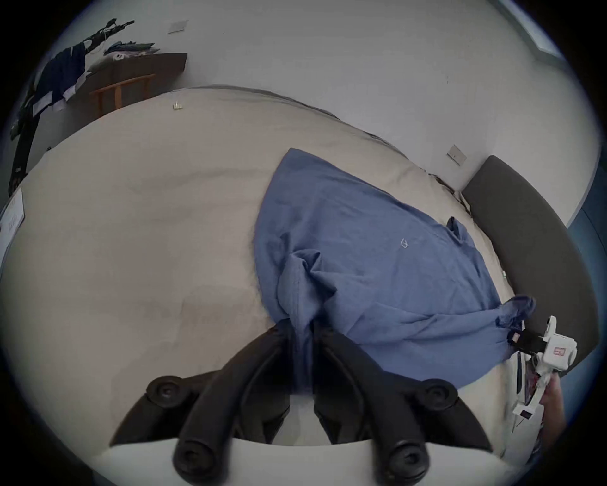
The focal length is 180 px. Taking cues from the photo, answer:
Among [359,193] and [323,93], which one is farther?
[323,93]

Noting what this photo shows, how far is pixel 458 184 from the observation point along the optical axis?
1034 millimetres

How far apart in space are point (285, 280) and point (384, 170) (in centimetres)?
50.0

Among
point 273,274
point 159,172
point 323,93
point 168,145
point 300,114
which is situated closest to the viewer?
point 273,274

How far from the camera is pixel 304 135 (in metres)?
0.41

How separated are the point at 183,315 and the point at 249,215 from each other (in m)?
0.11

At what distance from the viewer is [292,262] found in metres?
0.15

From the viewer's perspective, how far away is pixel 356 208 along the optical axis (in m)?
0.25

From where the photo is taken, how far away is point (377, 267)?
0.641ft

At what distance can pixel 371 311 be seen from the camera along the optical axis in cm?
14.8

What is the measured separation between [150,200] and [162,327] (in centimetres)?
13.4

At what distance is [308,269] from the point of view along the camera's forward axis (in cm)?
15.0

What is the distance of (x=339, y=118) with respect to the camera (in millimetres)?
914

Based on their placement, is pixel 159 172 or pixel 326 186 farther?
pixel 326 186

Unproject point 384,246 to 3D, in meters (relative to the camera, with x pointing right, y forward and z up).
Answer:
(0.108, 0.225, -0.004)

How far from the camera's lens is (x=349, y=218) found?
232 mm

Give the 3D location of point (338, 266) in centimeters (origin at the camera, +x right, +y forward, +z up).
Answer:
(3.3, 16.9, -2.2)

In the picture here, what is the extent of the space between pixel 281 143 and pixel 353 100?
0.88 metres

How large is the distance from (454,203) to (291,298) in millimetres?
1101

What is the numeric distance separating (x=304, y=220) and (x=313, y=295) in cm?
8.9

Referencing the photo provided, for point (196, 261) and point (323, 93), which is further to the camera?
point (323, 93)

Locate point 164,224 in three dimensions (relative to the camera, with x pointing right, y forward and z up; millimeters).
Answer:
(-130, 135, 18)

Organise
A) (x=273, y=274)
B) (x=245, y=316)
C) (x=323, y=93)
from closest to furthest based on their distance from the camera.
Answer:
(x=245, y=316), (x=273, y=274), (x=323, y=93)
